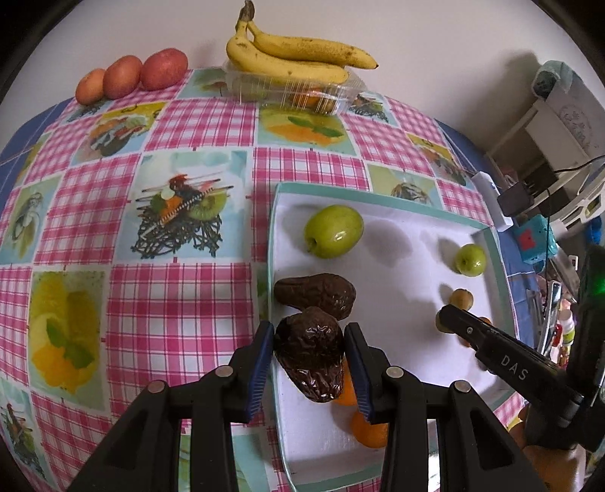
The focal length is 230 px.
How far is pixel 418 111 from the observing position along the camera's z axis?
0.381m

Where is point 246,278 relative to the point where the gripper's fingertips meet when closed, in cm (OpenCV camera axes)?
(-4.6, -2.5, 4.3)

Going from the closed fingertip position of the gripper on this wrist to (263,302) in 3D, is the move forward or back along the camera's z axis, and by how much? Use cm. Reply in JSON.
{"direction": "forward", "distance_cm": 4.0}

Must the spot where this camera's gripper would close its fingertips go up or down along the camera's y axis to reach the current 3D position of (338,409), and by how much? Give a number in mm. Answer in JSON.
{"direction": "down", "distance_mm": 74}

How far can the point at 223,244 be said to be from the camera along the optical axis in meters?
0.177

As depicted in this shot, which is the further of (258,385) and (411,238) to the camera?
(411,238)

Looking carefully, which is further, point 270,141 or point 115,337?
point 270,141

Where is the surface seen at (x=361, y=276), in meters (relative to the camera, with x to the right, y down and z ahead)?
(0.048, 0.008, 0.197)

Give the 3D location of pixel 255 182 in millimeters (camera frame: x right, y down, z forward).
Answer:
(-48, -79, 205)

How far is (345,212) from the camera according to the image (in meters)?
0.173

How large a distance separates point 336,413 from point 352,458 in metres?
0.048

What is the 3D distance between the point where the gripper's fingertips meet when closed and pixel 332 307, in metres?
0.030

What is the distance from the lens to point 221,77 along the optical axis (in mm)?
268

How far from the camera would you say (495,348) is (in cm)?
9.6

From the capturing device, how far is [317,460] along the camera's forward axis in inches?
5.20

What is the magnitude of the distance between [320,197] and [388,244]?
81mm

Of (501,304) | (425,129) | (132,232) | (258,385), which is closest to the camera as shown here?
(258,385)

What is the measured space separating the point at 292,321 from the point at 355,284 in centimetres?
9.2

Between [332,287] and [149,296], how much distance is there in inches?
5.41

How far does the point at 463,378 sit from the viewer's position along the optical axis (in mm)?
188

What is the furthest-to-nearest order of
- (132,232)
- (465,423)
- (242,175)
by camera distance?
(242,175)
(132,232)
(465,423)

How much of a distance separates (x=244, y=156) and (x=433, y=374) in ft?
0.929

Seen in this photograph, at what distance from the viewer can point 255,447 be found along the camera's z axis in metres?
0.128

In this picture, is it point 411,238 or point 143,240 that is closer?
point 143,240

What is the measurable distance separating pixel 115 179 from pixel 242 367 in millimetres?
229

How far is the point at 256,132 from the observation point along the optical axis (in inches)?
8.77

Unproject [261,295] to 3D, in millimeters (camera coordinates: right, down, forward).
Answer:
(-34, 22, 172)
